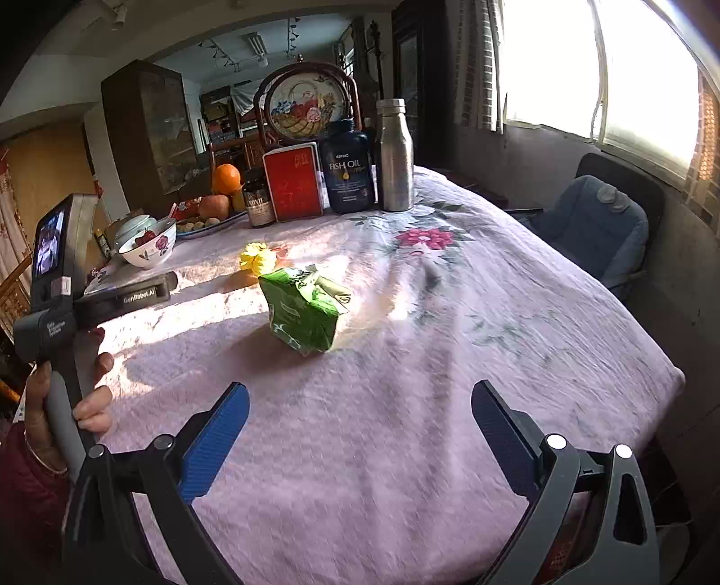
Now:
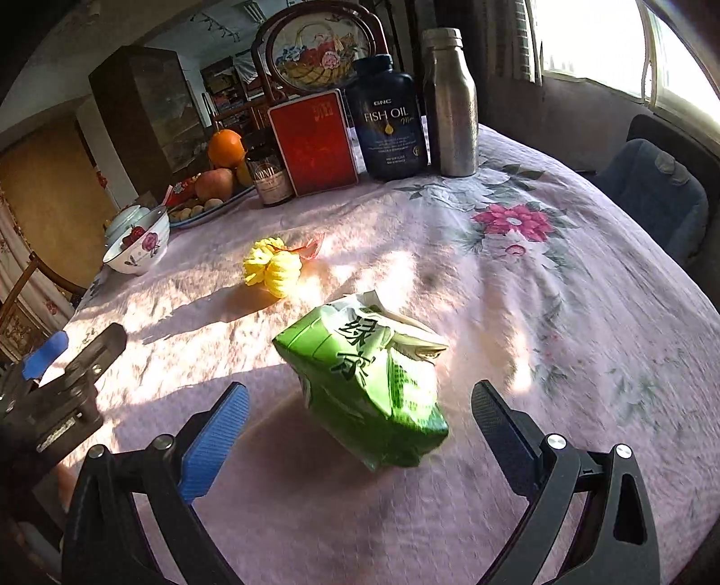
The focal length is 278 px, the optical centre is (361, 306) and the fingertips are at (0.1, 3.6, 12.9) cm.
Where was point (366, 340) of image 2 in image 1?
[304, 277]
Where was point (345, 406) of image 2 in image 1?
[289, 308]
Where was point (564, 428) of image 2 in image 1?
[427, 341]
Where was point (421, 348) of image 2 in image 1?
[337, 293]
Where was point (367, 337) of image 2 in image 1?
[305, 276]
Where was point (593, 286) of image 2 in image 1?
[473, 273]
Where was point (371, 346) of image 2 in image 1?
[306, 279]
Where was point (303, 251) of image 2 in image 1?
[278, 251]
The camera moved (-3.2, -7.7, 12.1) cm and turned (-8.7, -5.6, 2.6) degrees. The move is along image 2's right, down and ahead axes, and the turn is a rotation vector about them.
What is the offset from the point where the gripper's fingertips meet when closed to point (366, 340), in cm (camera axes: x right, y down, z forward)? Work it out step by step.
Same point in image 1: (304, 277)
Lens distortion: small
Corrected for the turn = (304, 277) rotated by (8.7, 5.6, -2.6) degrees = (329, 236)
Parallax in y = 236 - 340 = -104 px
Pixels from centre = 236 - 306 = -70 px
Depth = (focal length · move down - pixels from centre · move ahead) / parallax = (278 · (-7.7) - (-70) · 12.1) / (-104) = (-2140.6 - (-847)) / (-104) = -1293.6 / (-104) = 12.4 cm
Right of the camera = (x - centre x) · depth / focal length = (366 - 361) · 12.4 / 278 = 0.2 cm
Down from the camera = (y - centre y) · depth / focal length = (340 - 306) · 12.4 / 278 = 1.5 cm
From the fingertips = (right, down, depth) - fingertips = (0.2, 1.5, 12.4) - (0.1, 3.6, 12.9) = (0.1, -2.1, -0.5) cm
Would closing now pinch that exact spot? no
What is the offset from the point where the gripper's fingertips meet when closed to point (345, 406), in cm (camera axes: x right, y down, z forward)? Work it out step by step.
Same point in image 1: (289, 308)
Lens distortion: small
Corrected for the turn = (289, 308) rotated by (8.7, 5.6, -2.6) degrees = (316, 269)
Parallax in y = 269 - 406 = -137 px
Pixels from centre = 269 - 306 = -37 px
Depth = (focal length · move down - pixels from centre · move ahead) / parallax = (278 · (-7.7) - (-37) · 12.1) / (-137) = (-2140.6 - (-447.7)) / (-137) = -1692.9 / (-137) = 12.4 cm
Right of the camera ≈ -0.8 cm
Down from the camera ≈ 4.6 cm
From the fingertips = (right, down, depth) - fingertips = (-0.8, 4.6, 12.4) - (0.1, 3.6, 12.9) = (-0.9, 1.0, -0.5) cm
Would closing now pinch that exact spot? yes
